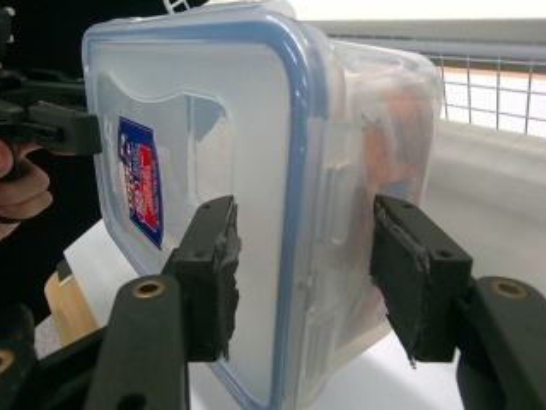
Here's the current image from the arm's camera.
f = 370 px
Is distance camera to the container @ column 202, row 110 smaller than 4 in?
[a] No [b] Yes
a

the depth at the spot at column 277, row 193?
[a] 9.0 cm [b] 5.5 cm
a

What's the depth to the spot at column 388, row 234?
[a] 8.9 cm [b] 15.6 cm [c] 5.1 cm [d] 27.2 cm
a

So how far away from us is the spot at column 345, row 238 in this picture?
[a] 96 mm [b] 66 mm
a

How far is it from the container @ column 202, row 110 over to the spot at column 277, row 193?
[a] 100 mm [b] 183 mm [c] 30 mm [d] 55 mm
d

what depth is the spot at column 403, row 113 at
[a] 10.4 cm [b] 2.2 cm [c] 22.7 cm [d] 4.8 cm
a

